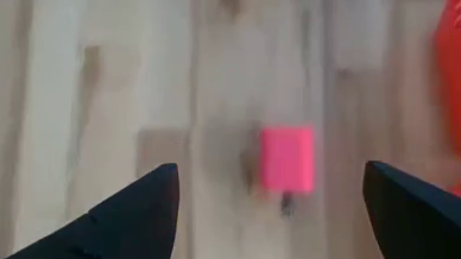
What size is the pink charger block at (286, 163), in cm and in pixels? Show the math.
Physical size ≈ 3.8 cm
Opposite edges: (286, 127), (286, 191)
Size in the image = 191 − 127 = 64 px
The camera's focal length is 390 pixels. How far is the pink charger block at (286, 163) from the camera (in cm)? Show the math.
Distance = focal length × physical size / size in the image = 390 × 3.8 / 64 = 23.2 cm
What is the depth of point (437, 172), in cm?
25.0
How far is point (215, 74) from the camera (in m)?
0.28
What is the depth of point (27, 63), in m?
0.29
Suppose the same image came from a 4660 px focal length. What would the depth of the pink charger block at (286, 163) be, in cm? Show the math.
Distance = focal length × physical size / size in the image = 4660 × 3.8 / 64 = 276.7 cm
